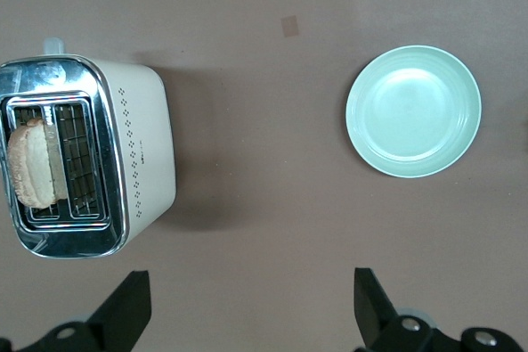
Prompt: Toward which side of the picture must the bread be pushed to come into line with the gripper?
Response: right

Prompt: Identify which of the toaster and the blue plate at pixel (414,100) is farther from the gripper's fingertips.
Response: blue plate

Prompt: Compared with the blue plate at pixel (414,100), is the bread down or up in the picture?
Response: down

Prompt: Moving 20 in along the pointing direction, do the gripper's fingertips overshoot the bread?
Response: yep

